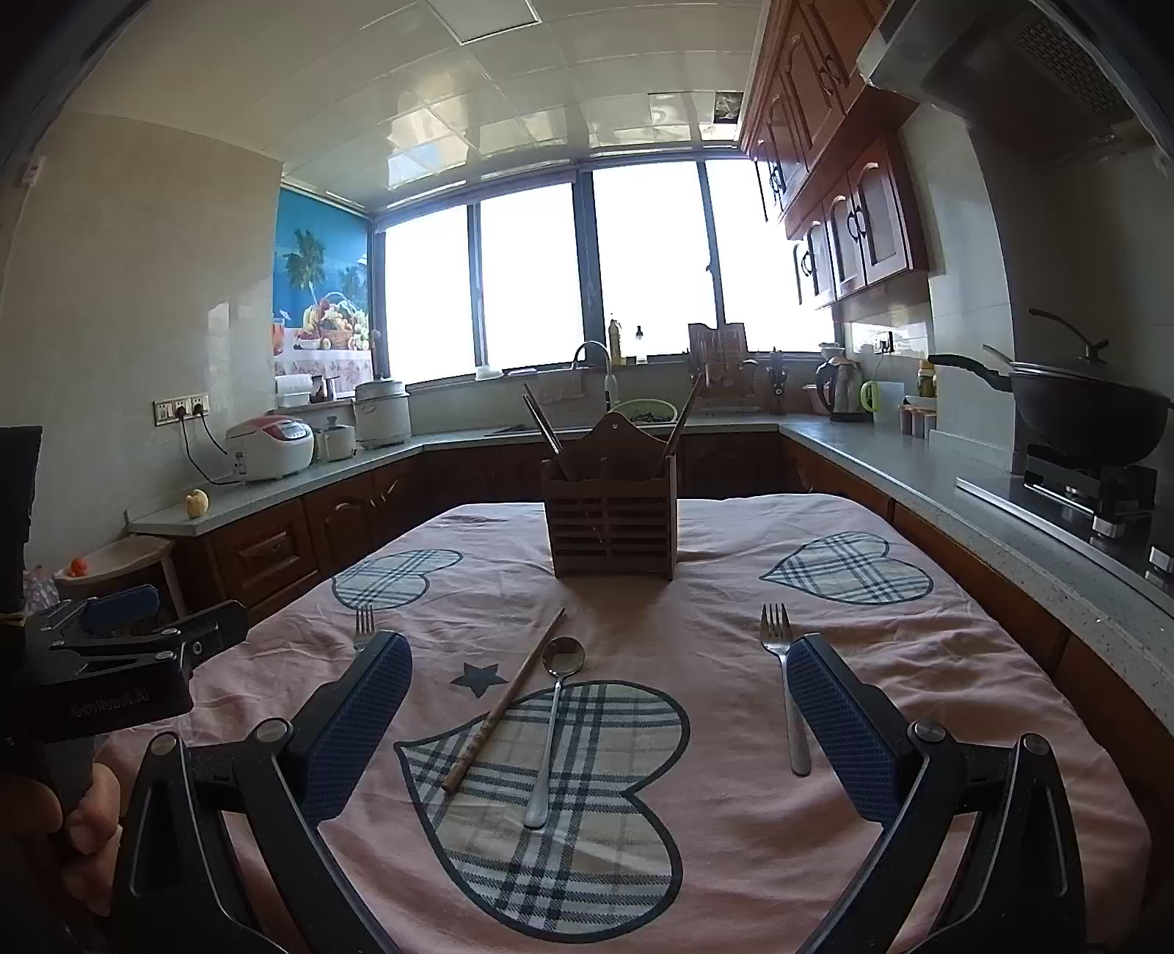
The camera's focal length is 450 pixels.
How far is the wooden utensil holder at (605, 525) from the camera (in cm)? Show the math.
Actual size ≈ 15.0 cm
Edges: (547, 517), (676, 517)
Apparent size = 676 - 547 = 129 px
Distance = focal length × actual size / apparent size = 450 × 15.0 / 129 = 52.3 cm
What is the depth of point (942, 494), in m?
0.536
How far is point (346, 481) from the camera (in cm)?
135.1
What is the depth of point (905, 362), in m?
1.394
